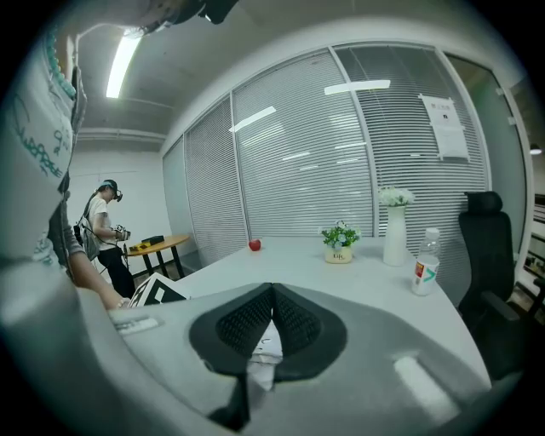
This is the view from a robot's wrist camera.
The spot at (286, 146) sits 3.2 ft from the camera.
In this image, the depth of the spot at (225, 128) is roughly 4.1 ft.
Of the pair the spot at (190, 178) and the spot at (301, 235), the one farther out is the spot at (190, 178).
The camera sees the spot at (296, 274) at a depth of 1.6 ft.
